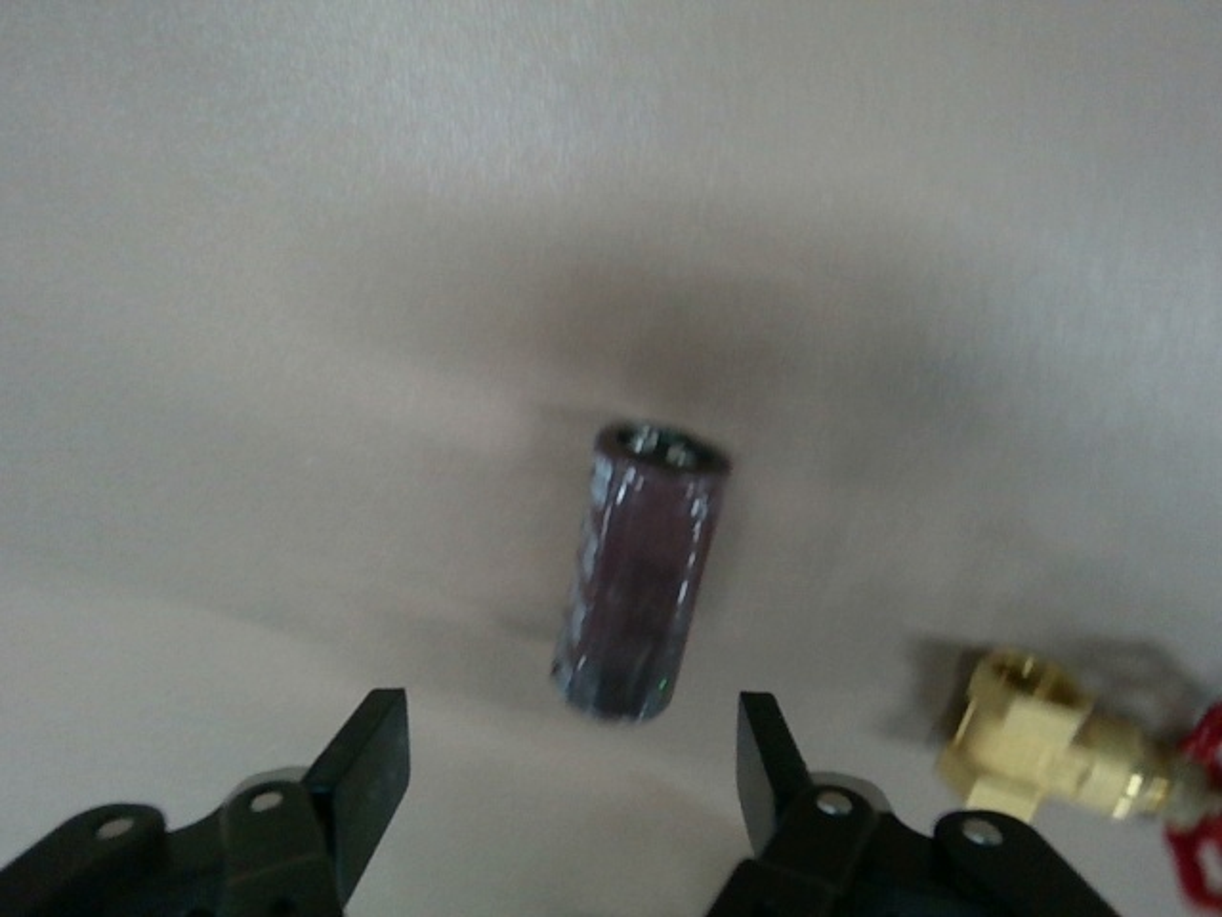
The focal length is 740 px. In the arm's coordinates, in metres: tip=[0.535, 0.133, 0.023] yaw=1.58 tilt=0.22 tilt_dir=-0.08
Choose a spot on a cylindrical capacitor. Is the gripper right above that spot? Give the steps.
Cylindrical capacitor: pixel (640, 570)
Going straight down, the gripper lands at: (579, 669)
Offset right in the picture ≈ 0.016 m
Offset up in the picture ≈ 0.040 m
Picture right, in the arm's axes = (cos(yaw), sin(yaw)) = (cos(1.58), sin(1.58)) = (-0.009, 1.000)
Picture up, in the arm's axes = (-sin(yaw), cos(yaw)) = (-1.000, -0.009)
Move = offset right × picture right + offset up × picture up = 0.016 × (-0.009, 1.000) + 0.040 × (-1.000, -0.009) = (-0.040, 0.016) m
Goal = tip + move = (0.535, 0.133) + (-0.040, 0.016) = (0.495, 0.149) m
Length of the move = √((-0.040)² + 0.016²) = 0.043 m
Lined up (within 0.02 m)? 0.043 ≥ 0.02, so no
